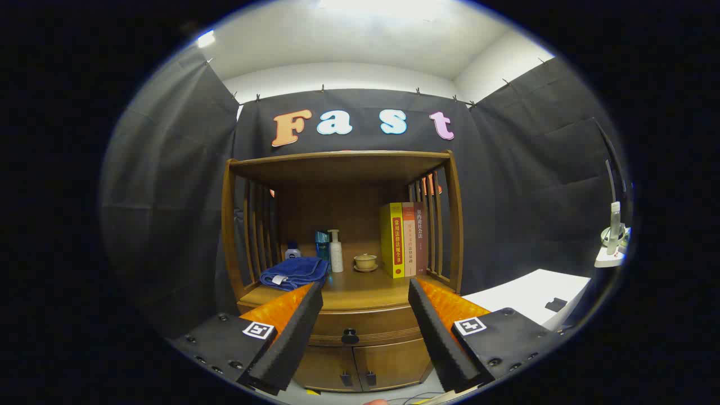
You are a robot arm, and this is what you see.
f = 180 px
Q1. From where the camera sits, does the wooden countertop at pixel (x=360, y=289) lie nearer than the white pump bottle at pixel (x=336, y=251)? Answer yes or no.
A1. yes

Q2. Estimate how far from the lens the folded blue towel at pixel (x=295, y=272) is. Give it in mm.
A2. around 507mm

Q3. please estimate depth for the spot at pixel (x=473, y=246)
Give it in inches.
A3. around 45.6in

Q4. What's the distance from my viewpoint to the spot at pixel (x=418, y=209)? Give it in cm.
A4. around 62.5cm

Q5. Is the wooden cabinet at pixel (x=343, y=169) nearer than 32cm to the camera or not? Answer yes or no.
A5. no

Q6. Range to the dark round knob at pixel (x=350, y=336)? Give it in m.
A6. around 0.342m

